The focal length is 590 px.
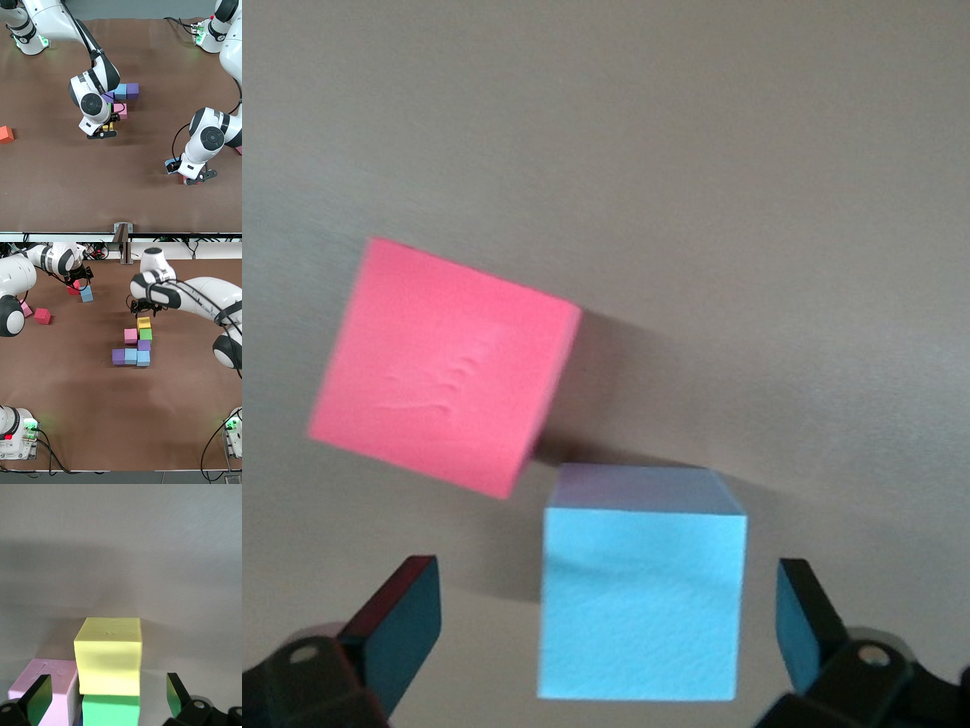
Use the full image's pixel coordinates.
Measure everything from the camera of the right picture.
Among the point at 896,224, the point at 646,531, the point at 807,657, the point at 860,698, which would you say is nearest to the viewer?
the point at 860,698

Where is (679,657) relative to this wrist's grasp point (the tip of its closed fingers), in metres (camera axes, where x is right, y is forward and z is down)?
(0.022, 0.012, 0.025)

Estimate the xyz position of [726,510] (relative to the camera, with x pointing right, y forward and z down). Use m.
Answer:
(0.037, 0.179, 0.045)

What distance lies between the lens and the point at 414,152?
229 mm

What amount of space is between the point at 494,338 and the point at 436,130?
10.3 cm

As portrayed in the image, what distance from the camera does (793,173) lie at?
8.93 inches

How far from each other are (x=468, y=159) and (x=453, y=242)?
0.104 ft

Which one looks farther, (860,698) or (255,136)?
(255,136)

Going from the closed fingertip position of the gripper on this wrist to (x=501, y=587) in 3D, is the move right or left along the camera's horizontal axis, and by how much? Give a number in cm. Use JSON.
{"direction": "left", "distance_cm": 4.3}

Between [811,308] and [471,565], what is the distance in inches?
6.70

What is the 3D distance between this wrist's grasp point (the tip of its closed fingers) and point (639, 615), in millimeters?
19

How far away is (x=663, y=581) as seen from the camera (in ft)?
0.57

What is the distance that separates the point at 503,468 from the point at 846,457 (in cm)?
14.1

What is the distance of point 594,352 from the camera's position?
0.760 feet

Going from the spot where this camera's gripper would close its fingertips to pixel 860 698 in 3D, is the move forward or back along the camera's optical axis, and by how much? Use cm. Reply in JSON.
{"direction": "back", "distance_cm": 7.4}

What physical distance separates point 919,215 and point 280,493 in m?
0.28

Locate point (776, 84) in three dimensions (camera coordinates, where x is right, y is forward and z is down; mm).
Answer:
(66, 225, -109)

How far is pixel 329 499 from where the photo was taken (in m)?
0.24

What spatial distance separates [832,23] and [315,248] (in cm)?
21.8

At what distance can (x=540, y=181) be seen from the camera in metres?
0.23

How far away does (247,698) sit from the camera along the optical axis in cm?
10.4

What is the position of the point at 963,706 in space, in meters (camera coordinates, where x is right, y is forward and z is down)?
(0.060, 0.094, 0.057)

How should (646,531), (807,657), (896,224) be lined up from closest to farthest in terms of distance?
(807,657) < (646,531) < (896,224)

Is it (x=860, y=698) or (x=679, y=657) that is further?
(x=679, y=657)

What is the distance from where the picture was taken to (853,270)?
0.751 feet

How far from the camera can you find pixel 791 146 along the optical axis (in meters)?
0.23

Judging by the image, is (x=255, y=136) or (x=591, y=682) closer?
(x=591, y=682)
